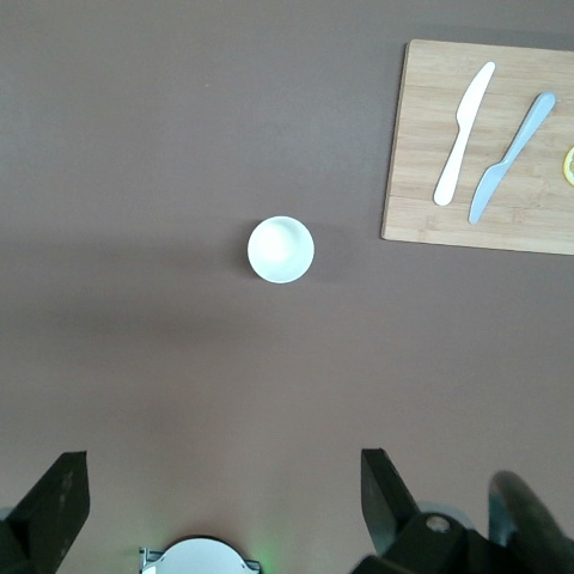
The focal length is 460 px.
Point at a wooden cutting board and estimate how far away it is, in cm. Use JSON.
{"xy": [535, 212], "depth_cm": 58.5}
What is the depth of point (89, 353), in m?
0.644
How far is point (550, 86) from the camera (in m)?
0.554
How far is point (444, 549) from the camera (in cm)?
9.5
